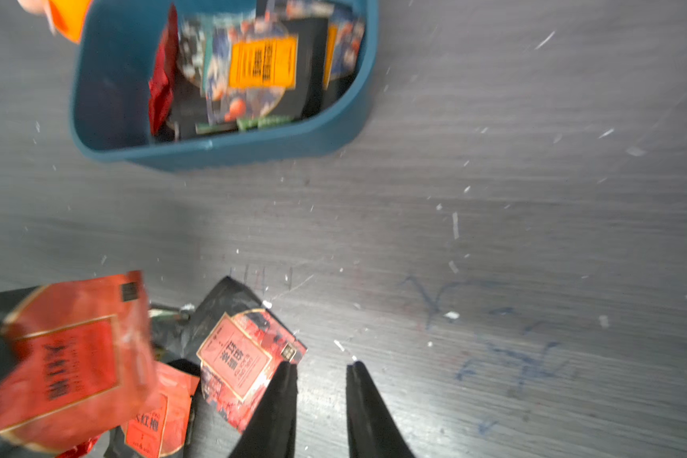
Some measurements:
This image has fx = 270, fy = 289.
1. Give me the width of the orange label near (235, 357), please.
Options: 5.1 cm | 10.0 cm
5.1 cm
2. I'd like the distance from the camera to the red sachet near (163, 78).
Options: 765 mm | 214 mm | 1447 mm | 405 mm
214 mm
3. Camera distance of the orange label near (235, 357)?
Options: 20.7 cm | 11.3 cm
20.7 cm
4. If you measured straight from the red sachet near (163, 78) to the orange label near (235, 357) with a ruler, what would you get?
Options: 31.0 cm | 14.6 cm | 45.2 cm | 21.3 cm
21.3 cm
